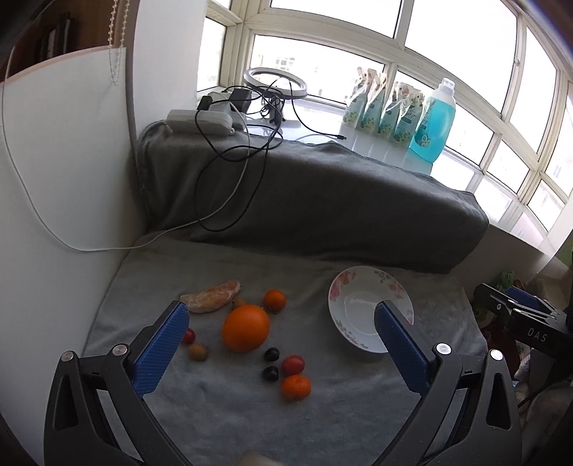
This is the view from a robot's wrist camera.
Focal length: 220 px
In camera coordinates, the point at column 429, row 109 has a depth of 52.0 cm.
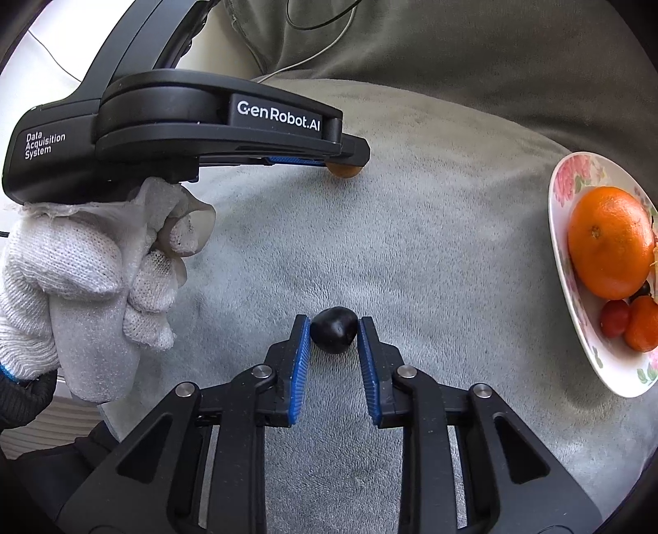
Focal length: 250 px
In camera coordinates, the point at column 266, row 383 has a depth of 7.2 cm.
